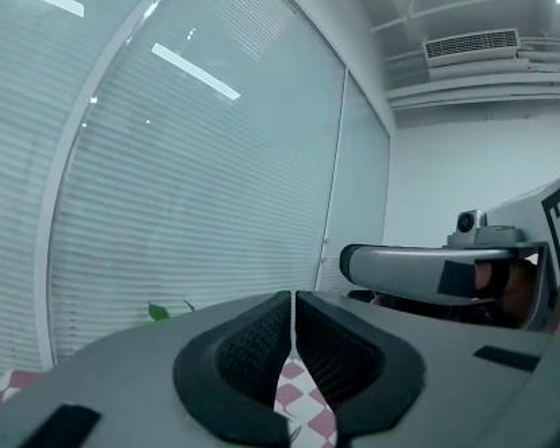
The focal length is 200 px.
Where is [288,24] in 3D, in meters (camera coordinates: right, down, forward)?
(0.028, -0.978, 0.720)

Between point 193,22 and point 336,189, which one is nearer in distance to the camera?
point 193,22

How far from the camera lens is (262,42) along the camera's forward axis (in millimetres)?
646

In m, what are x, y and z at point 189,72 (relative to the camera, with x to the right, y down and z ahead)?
(-0.289, -0.458, 0.494)

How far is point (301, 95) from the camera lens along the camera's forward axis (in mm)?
852

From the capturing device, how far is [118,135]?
40.9 cm

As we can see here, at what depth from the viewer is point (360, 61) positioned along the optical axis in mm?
1243

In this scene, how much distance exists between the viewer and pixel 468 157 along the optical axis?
1490mm

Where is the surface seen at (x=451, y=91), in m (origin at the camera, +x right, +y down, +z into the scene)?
(1.653, -1.223, 1.310)

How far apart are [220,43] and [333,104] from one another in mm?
748

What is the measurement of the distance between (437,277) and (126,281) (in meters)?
0.649

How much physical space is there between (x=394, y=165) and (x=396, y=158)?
84 millimetres

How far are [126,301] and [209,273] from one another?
0.876 ft

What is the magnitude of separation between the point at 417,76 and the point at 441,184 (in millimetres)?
1270

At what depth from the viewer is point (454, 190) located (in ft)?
5.156

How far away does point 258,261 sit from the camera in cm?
80.3

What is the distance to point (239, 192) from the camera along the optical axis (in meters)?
0.702

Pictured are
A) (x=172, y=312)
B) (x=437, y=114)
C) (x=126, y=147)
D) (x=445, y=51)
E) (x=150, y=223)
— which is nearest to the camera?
(x=126, y=147)

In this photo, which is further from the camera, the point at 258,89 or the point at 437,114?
the point at 437,114

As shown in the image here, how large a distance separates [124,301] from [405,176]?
2.341 m

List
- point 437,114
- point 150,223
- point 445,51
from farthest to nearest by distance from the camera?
point 437,114, point 445,51, point 150,223

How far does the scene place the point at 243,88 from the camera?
2.089 ft
